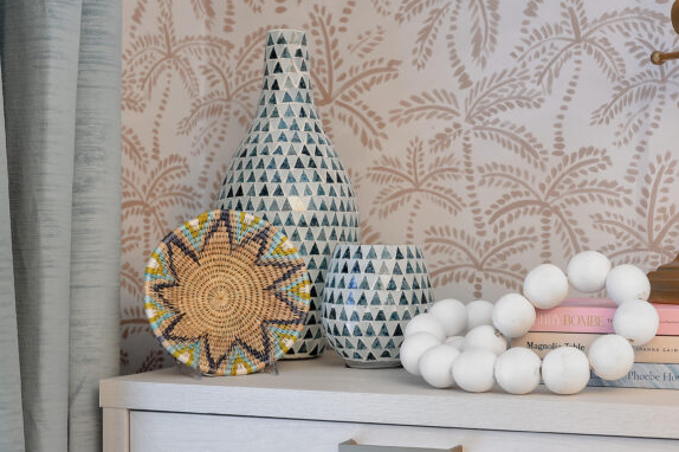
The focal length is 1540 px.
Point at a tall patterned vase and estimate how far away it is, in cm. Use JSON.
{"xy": [293, 175], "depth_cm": 187.6}
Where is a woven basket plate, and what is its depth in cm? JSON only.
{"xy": [226, 292], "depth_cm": 176.7}
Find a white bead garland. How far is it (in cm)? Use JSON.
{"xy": [513, 315], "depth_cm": 164.9}
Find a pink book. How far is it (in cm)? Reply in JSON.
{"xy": [668, 318], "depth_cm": 161.7}
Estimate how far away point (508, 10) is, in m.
1.994
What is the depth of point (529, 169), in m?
1.990
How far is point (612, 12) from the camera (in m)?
1.944
